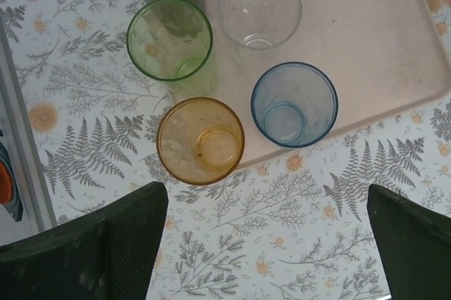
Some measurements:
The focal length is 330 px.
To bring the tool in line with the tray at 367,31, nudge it right.
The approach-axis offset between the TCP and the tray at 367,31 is 34.5 centimeters.
